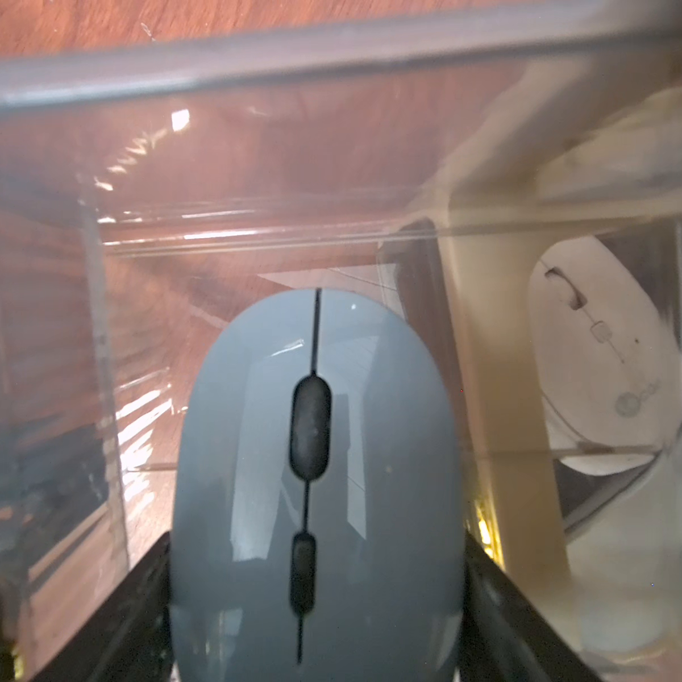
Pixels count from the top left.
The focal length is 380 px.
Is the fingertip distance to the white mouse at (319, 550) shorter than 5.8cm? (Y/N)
Y
